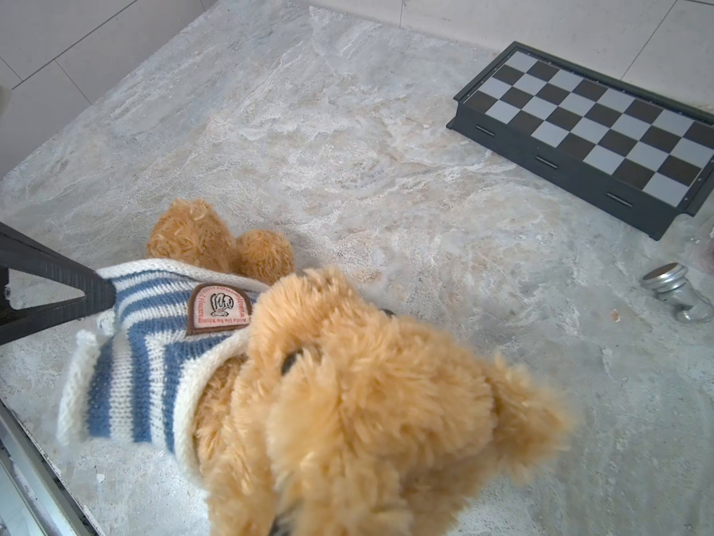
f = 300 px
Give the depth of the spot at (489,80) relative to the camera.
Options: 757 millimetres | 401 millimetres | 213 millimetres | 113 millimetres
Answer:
401 millimetres
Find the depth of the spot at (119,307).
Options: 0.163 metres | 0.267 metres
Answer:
0.163 metres
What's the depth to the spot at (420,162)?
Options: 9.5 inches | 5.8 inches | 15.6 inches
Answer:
15.6 inches
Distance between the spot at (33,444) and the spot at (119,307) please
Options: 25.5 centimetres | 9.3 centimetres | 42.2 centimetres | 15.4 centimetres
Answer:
25.5 centimetres
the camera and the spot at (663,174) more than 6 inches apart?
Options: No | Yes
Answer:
Yes
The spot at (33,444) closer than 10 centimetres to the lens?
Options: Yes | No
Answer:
No
